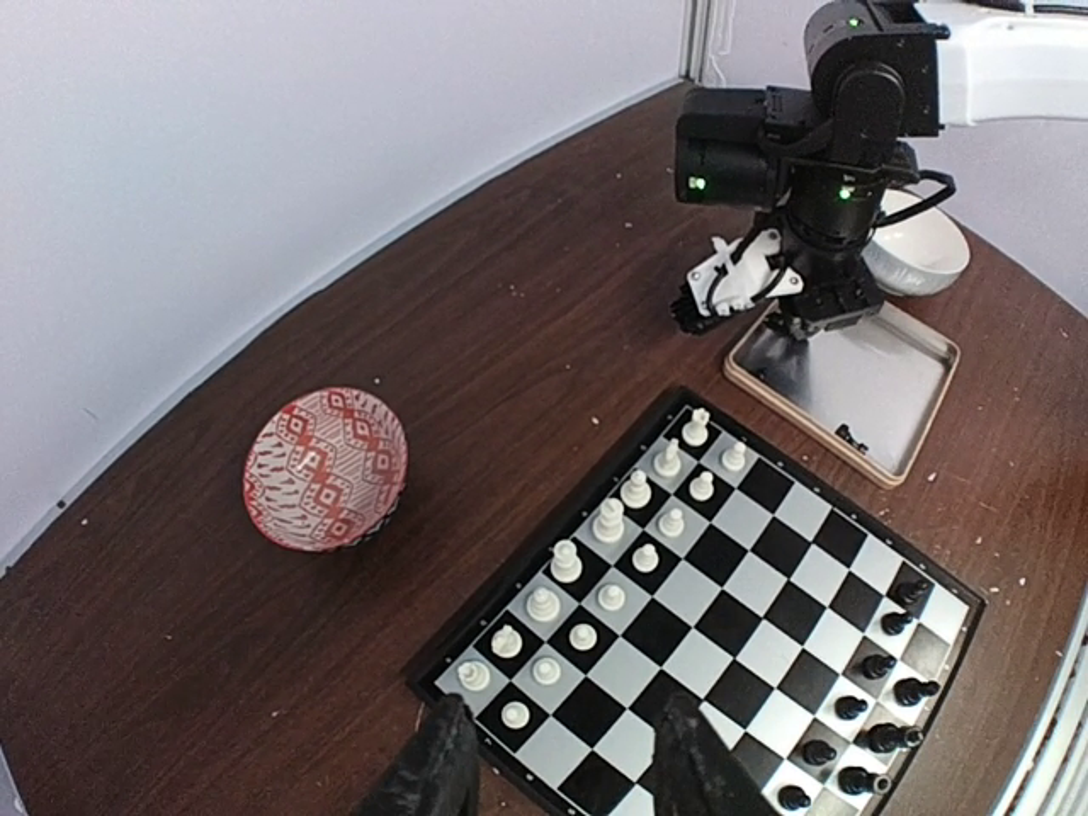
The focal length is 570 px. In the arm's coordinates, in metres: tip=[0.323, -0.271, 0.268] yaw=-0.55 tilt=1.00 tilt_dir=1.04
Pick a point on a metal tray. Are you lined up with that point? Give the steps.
Metal tray: pixel (874, 378)
Where the gripper would land if lowered straight down: (579, 744)
Offset right in the picture ≈ 0.253 m
Offset up in the picture ≈ 0.263 m
Picture right, in the arm's axes = (cos(yaw), sin(yaw)) = (cos(-0.55), sin(-0.55)) = (0.853, -0.523)
Picture up, in the arm's axes = (-sin(yaw), cos(yaw)) = (0.523, 0.853)
Move = offset right × picture right + offset up × picture up = 0.253 × (0.853, -0.523) + 0.263 × (0.523, 0.853) = (0.353, 0.092) m
Target = tip + move = (0.323, -0.271) + (0.353, 0.092) = (0.676, -0.179) m
Distance to move = √(0.353² + 0.092²) = 0.365 m
Lined up (within 0.02 m)? 0.365 ≥ 0.02, so no
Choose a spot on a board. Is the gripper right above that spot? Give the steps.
Board: pixel (757, 612)
Where the gripper would land if lowered straight down: (579, 744)
Offset right in the picture ≈ 0.111 m
Offset up in the picture ≈ 0.075 m
Picture right, in the arm's axes = (cos(yaw), sin(yaw)) = (cos(-0.55), sin(-0.55)) = (0.853, -0.523)
Picture up, in the arm's axes = (-sin(yaw), cos(yaw)) = (0.523, 0.853)
Move = offset right × picture right + offset up × picture up = 0.111 × (0.853, -0.523) + 0.075 × (0.523, 0.853) = (0.134, 0.006) m
Target = tip + move = (0.323, -0.271) + (0.134, 0.006) = (0.457, -0.265) m
Distance to move = √(0.134² + 0.006²) = 0.134 m
Lined up (within 0.02 m)? 0.134 ≥ 0.02, so no
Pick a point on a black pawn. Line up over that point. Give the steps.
Black pawn: pixel (912, 689)
Where the gripper would land if lowered straight down: (579, 744)
Offset right in the picture ≈ 0.209 m
Offset up in the picture ≈ 0.011 m
Picture right, in the arm's axes = (cos(yaw), sin(yaw)) = (cos(-0.55), sin(-0.55)) = (0.853, -0.523)
Picture up, in the arm's axes = (-sin(yaw), cos(yaw)) = (0.523, 0.853)
Move = offset right × picture right + offset up × picture up = 0.209 × (0.853, -0.523) + 0.011 × (0.523, 0.853) = (0.184, -0.100) m
Target = tip + move = (0.323, -0.271) + (0.184, -0.100) = (0.507, -0.371) m
Distance to move = √(0.184² + (-0.100)²) = 0.209 m
Already lined up (within 0.02 m)? 0.209 ≥ 0.02, so no
